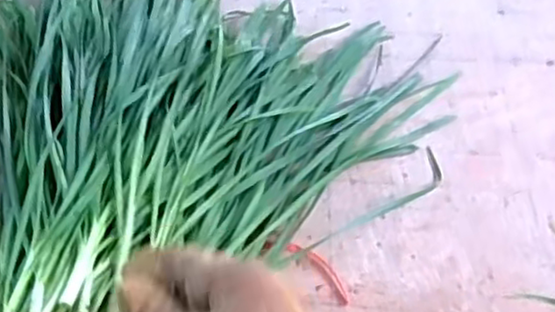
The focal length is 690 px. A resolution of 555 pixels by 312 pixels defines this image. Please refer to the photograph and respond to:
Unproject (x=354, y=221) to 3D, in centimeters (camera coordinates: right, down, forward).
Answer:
(5.4, 4.8, 50.5)

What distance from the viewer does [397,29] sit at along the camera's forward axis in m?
0.659

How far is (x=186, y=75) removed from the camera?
52.4 cm

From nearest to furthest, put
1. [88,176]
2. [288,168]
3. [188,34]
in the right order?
[88,176]
[288,168]
[188,34]

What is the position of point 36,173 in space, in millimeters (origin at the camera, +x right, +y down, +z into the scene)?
(-158, 11, 437)

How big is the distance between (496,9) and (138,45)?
34.0 cm

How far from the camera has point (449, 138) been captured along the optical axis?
0.567 meters

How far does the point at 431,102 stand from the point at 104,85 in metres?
0.269

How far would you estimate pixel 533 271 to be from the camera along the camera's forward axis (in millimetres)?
490

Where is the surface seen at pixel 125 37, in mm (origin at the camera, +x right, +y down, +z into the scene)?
(-125, -97, 563)

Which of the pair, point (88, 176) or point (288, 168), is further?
point (288, 168)

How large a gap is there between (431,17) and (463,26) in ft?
0.095

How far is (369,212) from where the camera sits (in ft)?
1.679

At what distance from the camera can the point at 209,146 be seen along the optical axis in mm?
486

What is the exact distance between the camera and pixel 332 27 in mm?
648

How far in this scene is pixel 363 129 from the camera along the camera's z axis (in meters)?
0.560

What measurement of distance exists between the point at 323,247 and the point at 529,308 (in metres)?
0.136

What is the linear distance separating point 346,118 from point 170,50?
0.491ft

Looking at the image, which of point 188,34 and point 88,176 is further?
point 188,34

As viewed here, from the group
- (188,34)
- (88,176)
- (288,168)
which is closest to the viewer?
(88,176)

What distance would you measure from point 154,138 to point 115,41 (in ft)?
0.444

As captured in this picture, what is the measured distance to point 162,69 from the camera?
0.521 metres
